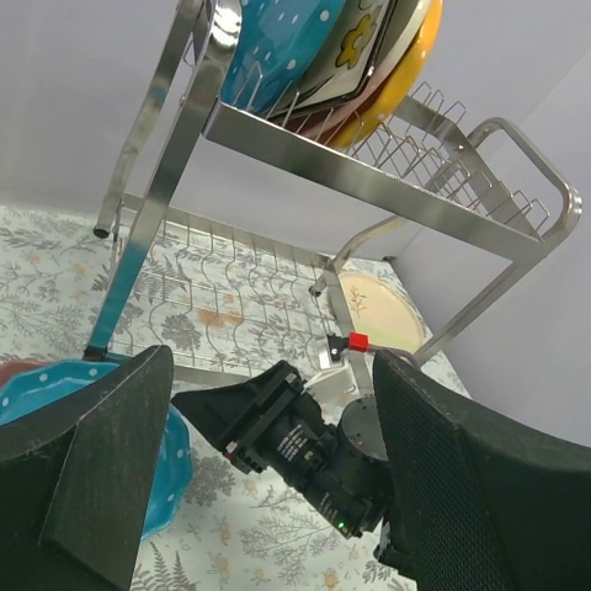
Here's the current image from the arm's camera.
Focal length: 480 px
The straight-line distance between the gripper tips and the dish rack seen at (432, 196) is 31.3 cm.
